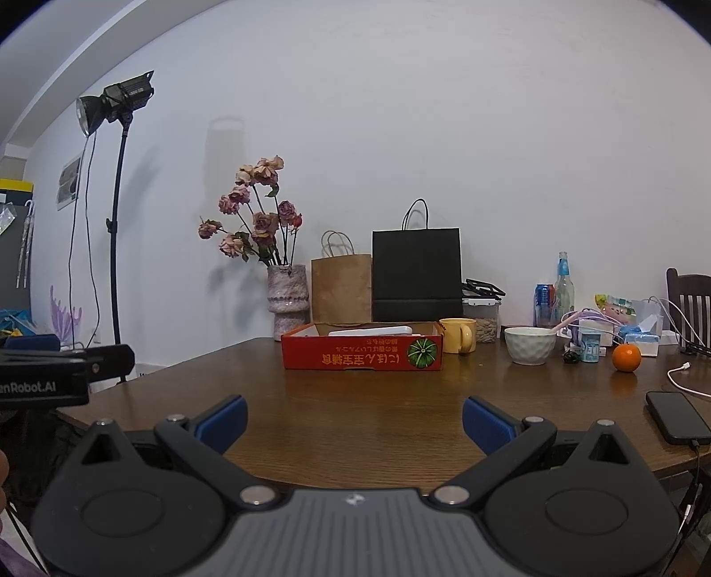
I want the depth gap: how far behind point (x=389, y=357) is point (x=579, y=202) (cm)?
From the camera, point (x=579, y=202) is more distant than point (x=389, y=357) by 21.4 cm.
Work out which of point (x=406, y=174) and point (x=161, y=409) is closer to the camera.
Looking at point (x=406, y=174) and point (x=161, y=409), the camera sits closer to point (x=161, y=409).
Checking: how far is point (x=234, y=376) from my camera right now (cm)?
The z-distance from the camera to point (x=234, y=376) is 63.4 cm.
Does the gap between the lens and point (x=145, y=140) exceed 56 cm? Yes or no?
Yes
